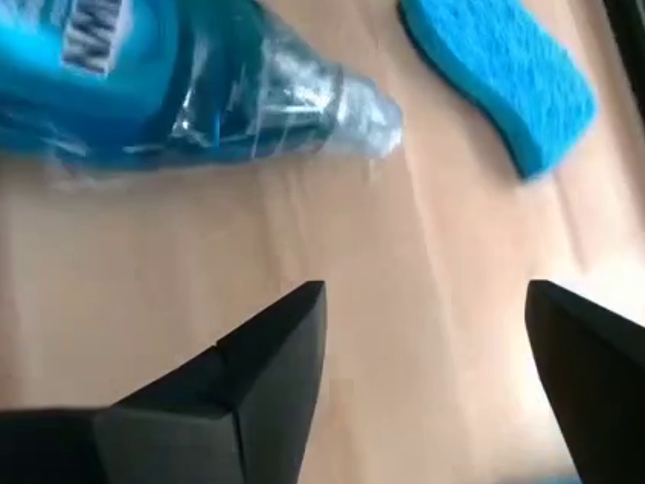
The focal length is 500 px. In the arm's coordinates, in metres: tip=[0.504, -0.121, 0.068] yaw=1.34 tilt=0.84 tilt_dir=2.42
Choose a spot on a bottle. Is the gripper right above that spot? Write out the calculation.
Bottle: pixel (90, 63)
Where the gripper would land: (320, 335)
Offset right in the picture ≈ -0.077 m
Offset up in the picture ≈ 0.053 m
Picture right, in the arm's axes = (cos(yaw), sin(yaw)) = (cos(1.34), sin(1.34)) = (0.229, 0.973)
Picture up, in the arm's axes = (-sin(yaw), cos(yaw)) = (-0.973, 0.229)
Move = offset right · picture right + offset up · picture up = -0.077 · (0.229, 0.973) + 0.053 · (-0.973, 0.229) = (-0.069, -0.063) m
New position = tip + move = (0.504, -0.121) + (-0.069, -0.063) = (0.435, -0.184) m
Length of the move = √((-0.069)² + (-0.063)²) = 0.093 m
Lined up (within 0.02 m)? 0.093 ≥ 0.02, so no
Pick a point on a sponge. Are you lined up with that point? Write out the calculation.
Sponge: pixel (502, 38)
Where the gripper would land: (320, 335)
Offset right in the picture ≈ 0.074 m
Offset up in the picture ≈ 0.138 m
Picture right, in the arm's axes = (cos(yaw), sin(yaw)) = (cos(1.34), sin(1.34)) = (0.229, 0.973)
Picture up, in the arm's axes = (-sin(yaw), cos(yaw)) = (-0.973, 0.229)
Move = offset right · picture right + offset up · picture up = 0.074 · (0.229, 0.973) + 0.138 · (-0.973, 0.229) = (-0.117, 0.104) m
New position = tip + move = (0.504, -0.121) + (-0.117, 0.104) = (0.387, -0.017) m
Length of the move = √((-0.117)² + 0.104²) = 0.157 m
Lined up (within 0.02 m)? 0.157 ≥ 0.02, so no
